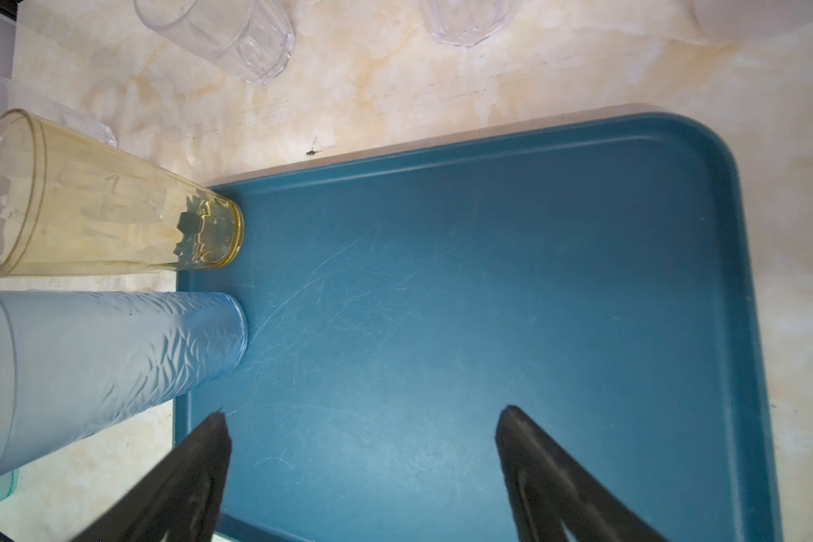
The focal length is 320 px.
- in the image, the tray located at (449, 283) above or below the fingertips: above
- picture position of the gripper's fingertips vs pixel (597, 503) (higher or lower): higher
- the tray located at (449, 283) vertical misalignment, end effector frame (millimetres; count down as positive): 25
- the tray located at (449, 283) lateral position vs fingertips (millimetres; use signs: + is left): -55
